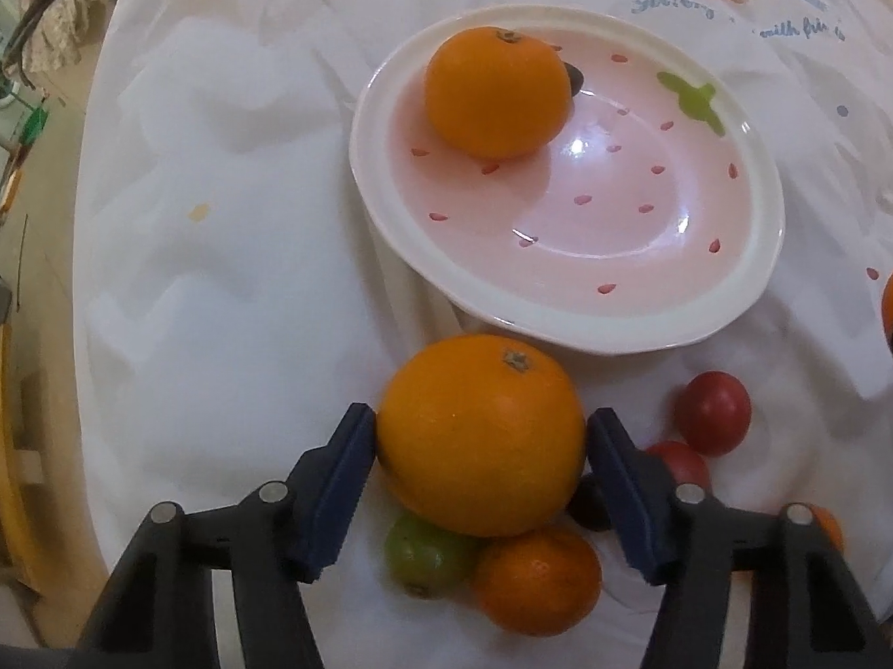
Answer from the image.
What's the grasp width for the large orange at pixel [479, 423]? Answer in a sentence.
=> Edge to edge, the large orange at pixel [479, 423] spans 5.7 centimetres.
Camera-wise, the green round fruit at pixel [429, 559] or the red round fruit at pixel [712, 409], which is closer? Answer in a sentence.
=> Out of the green round fruit at pixel [429, 559] and the red round fruit at pixel [712, 409], closest to the camera is the green round fruit.
